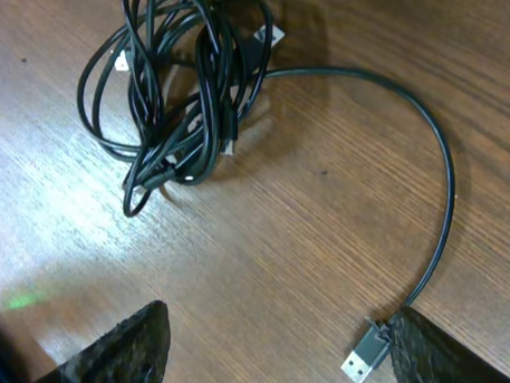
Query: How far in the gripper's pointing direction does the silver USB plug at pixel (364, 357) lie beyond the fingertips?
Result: Looks like 5.9 cm.
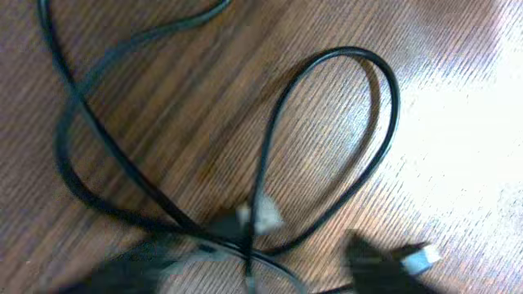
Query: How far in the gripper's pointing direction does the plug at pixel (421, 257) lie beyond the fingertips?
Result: Looks like 1.7 cm.
